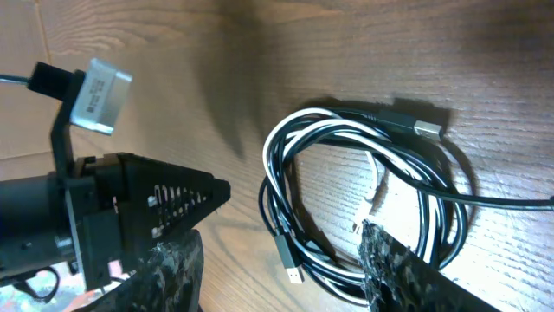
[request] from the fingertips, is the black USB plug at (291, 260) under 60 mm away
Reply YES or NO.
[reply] NO.
